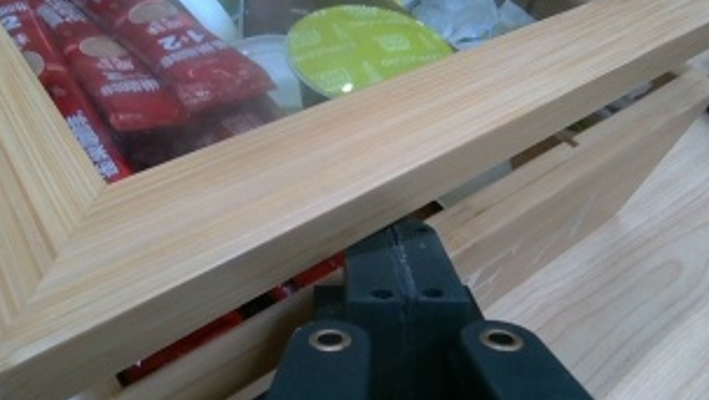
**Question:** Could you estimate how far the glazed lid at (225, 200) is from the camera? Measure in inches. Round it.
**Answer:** Approximately 3 in

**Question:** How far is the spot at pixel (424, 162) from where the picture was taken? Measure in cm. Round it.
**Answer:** Approximately 9 cm

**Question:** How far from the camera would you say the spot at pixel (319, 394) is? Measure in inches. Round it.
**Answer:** Approximately 2 in

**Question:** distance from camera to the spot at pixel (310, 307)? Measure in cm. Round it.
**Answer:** Approximately 9 cm

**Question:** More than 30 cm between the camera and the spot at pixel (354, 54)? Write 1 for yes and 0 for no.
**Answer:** 0

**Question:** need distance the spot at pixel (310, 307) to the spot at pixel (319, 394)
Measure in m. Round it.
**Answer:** Approximately 0.03 m

